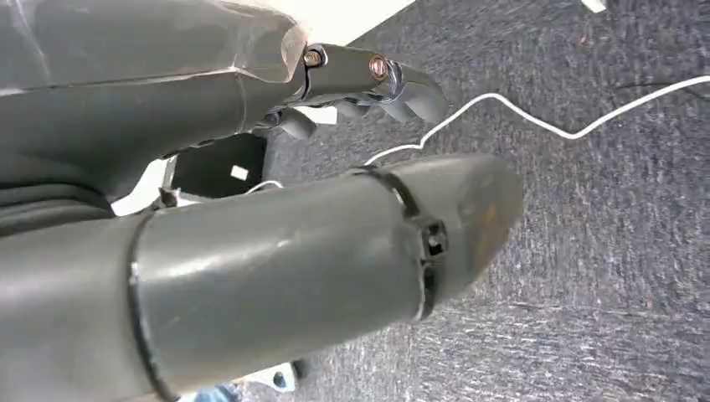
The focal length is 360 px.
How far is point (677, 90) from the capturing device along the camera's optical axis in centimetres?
51.4

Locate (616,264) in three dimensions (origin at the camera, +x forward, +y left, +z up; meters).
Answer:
(0.527, -0.380, -0.091)

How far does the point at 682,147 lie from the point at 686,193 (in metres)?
0.067

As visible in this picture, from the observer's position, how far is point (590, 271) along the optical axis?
0.549 meters

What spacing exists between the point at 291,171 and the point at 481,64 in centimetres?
71.9

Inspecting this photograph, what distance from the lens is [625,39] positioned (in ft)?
1.901

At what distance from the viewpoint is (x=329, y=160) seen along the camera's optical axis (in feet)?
3.651

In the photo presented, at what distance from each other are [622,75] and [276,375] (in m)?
1.058

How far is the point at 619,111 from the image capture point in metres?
0.548

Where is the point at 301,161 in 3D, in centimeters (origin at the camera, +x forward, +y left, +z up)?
(122.4, 20.1, 14.1)

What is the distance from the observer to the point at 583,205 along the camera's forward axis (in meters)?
0.576

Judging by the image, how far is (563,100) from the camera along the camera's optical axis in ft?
2.072

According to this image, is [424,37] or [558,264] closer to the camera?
[558,264]

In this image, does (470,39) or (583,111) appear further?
(470,39)

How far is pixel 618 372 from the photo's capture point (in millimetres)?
499

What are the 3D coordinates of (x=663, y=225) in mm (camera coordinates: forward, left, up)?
(495, -423, -32)

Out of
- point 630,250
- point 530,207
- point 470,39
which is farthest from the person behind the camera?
point 470,39

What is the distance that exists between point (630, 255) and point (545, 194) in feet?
0.517

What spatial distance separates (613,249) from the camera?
21.01 inches

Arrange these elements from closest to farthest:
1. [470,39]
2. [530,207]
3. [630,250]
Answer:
[630,250] < [530,207] < [470,39]

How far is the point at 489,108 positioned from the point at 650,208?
1.132 ft

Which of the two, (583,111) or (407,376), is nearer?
(583,111)

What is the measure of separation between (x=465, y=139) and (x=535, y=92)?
0.161m
